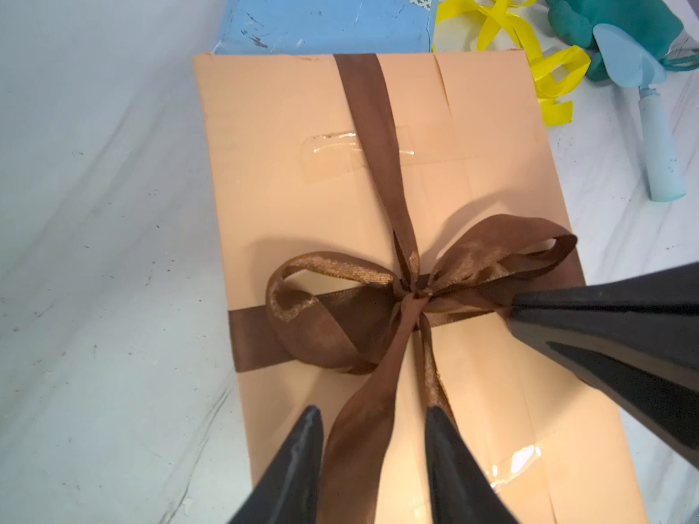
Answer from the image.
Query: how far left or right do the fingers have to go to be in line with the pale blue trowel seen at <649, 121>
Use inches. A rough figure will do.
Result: Roughly 11 inches right for the pale blue trowel seen at <649, 121>.
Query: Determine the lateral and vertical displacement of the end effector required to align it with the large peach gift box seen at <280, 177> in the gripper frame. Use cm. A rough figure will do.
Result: Aligning the claw with the large peach gift box seen at <280, 177> in the gripper's own frame takes 4 centimetres left and 6 centimetres up.
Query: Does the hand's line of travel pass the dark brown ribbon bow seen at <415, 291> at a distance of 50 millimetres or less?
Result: Yes
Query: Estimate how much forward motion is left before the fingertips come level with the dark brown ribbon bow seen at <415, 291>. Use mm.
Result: The dark brown ribbon bow seen at <415, 291> is 37 millimetres ahead.
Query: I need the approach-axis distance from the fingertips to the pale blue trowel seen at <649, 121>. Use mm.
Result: It's 269 millimetres.
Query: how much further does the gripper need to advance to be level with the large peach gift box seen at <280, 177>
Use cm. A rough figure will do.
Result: It's 6 centimetres.
